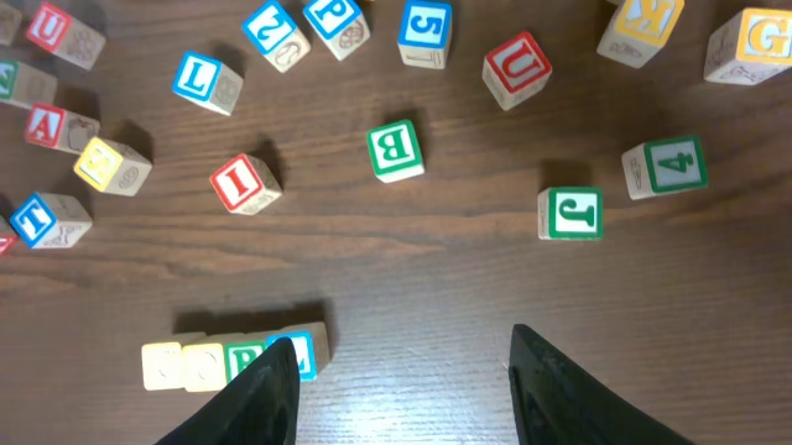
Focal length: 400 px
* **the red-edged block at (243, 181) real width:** 3.8cm
